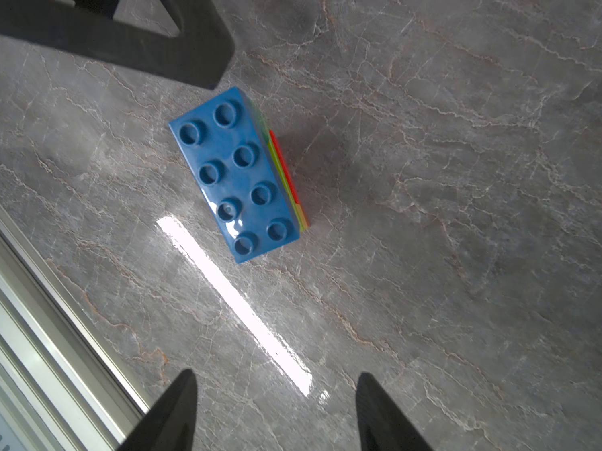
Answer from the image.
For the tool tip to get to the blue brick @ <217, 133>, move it one inch left, three inches up and two inches forward.
